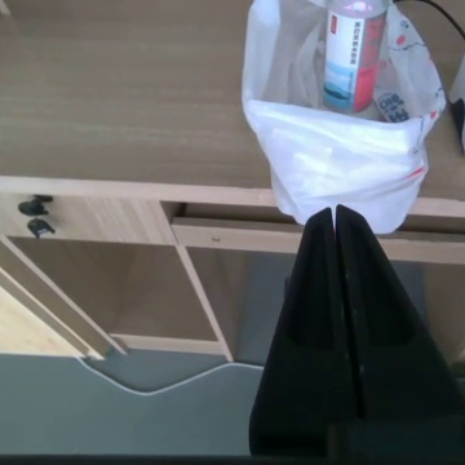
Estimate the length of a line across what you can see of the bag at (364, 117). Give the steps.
Actual size ≈ 17.4 cm
Edges: (244, 109), (433, 123)
Size in pixels = √((433 - 244)² + (123 - 109)²) = 190 px
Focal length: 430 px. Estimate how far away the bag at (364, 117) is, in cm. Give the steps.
Distance = focal length × actual size / size in pixels = 430 × 17.4 / 190 = 39.4 cm
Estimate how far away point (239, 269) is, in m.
1.05
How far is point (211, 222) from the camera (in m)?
0.56
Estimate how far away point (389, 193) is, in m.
0.41
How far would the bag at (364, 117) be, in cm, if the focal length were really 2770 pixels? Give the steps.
Distance = focal length × actual size / size in pixels = 2770 × 17.4 / 190 = 253.7 cm
